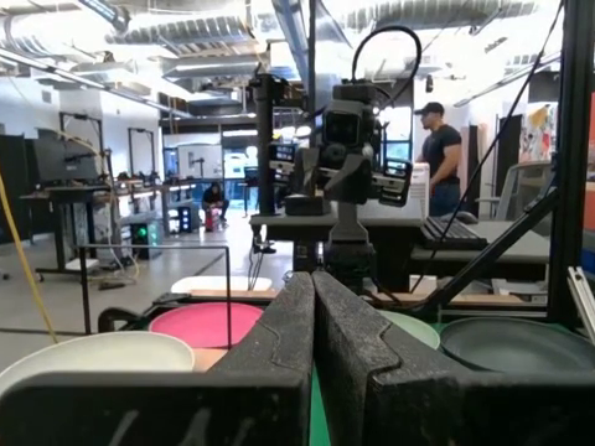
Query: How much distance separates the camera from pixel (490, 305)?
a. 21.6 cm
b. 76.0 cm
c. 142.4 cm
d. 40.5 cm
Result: b
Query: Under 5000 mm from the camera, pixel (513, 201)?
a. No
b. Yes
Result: b
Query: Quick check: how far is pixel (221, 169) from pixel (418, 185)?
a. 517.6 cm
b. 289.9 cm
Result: b
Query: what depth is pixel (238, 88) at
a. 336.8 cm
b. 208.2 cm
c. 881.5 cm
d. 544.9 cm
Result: d
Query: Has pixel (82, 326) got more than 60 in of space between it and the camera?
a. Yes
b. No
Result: a
